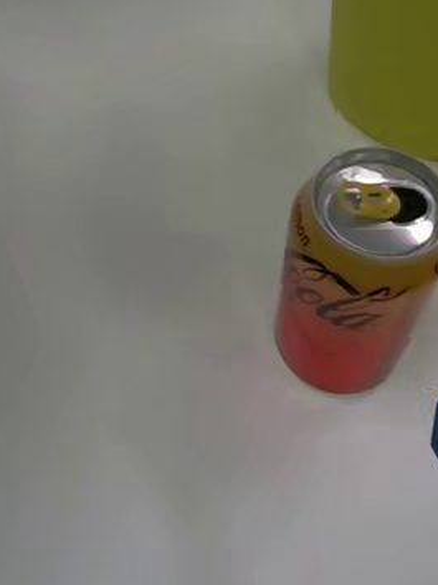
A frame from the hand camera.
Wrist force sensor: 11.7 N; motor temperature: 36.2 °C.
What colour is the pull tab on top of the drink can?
Yellow

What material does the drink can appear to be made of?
The drink can appears to be made of metal.

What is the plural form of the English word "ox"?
Oxen

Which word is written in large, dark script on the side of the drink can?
The word "Cola"

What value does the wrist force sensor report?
The wrist force sensor reports 11.7 N.

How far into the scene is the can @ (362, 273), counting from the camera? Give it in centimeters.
24.4

